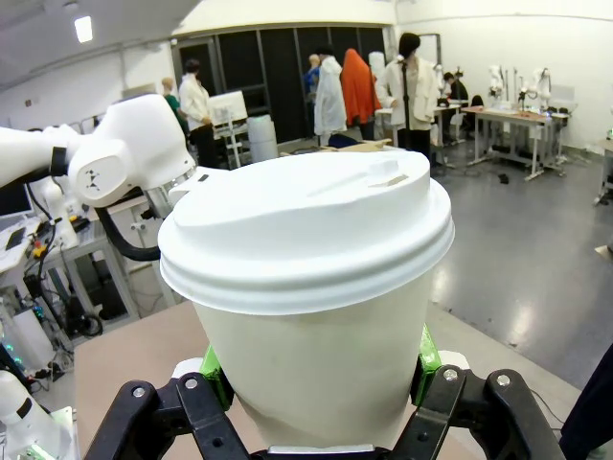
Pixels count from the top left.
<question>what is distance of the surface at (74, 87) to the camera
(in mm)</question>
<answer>Maybe 4558 mm.</answer>
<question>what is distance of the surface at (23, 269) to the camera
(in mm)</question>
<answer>Maybe 1654 mm.</answer>
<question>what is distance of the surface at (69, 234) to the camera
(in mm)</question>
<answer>Maybe 1758 mm.</answer>
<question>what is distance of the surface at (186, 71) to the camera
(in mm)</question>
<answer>Maybe 3790 mm.</answer>
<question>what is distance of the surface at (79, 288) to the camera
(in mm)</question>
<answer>Maybe 1858 mm.</answer>
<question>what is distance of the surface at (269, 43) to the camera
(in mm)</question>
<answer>Maybe 6068 mm.</answer>
